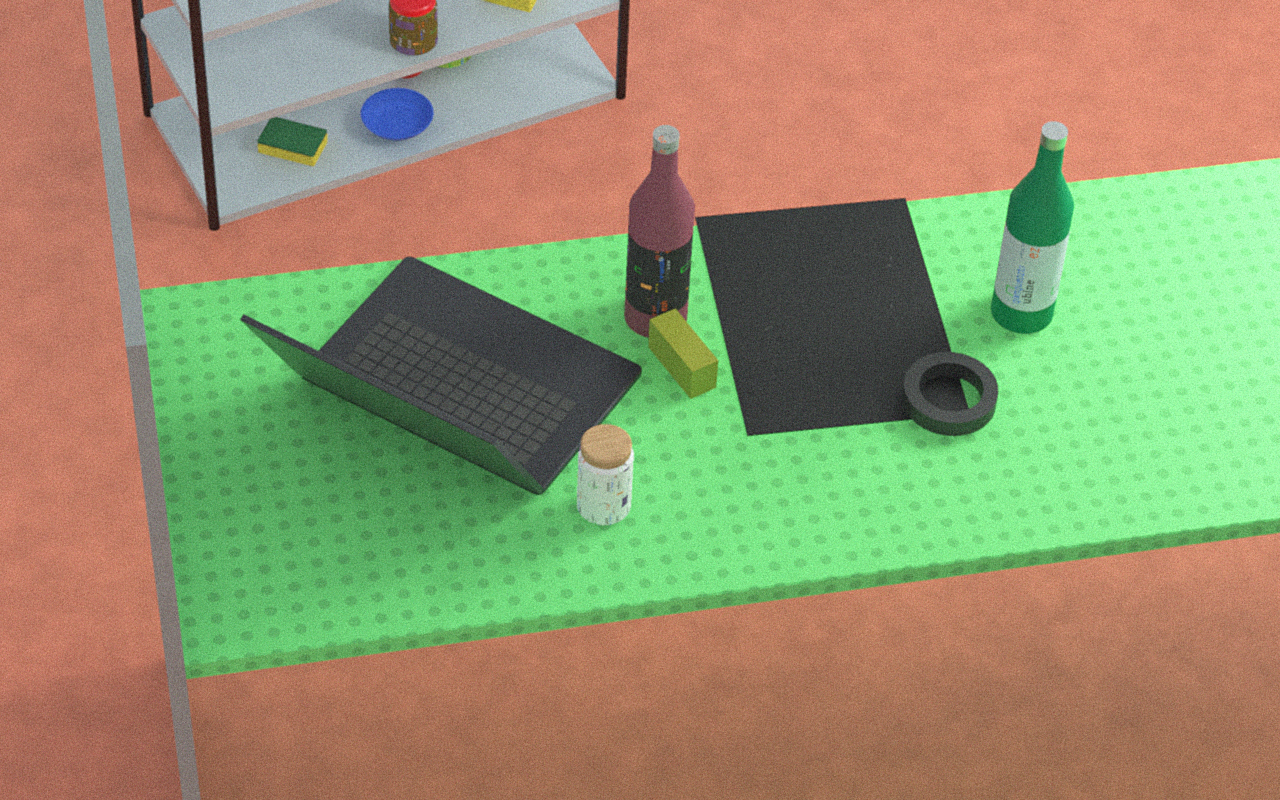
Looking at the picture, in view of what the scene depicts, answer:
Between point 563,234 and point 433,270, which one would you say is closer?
point 433,270

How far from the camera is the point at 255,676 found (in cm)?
442.6

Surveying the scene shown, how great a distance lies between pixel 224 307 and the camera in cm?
385.6

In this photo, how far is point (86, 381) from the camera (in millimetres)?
4768

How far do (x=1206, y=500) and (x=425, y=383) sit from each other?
912 mm

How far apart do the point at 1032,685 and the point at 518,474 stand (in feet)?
3.733

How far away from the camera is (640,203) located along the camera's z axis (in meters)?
3.707

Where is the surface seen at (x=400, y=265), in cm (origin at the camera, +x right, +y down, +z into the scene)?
(-28.8, -16.2, 389.5)

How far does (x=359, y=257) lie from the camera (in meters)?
4.954

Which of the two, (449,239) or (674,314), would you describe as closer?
(674,314)

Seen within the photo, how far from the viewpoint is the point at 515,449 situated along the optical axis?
370.9cm

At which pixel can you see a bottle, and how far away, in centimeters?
(659, 238), 371.8 centimeters

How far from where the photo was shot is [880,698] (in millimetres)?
4439

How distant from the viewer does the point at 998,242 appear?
3.972 m

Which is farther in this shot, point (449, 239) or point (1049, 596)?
point (449, 239)

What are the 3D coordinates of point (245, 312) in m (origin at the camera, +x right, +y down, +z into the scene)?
(-0.470, -0.104, 3.852)

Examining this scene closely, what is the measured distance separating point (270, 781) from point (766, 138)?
1.432 m

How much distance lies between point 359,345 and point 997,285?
0.760m
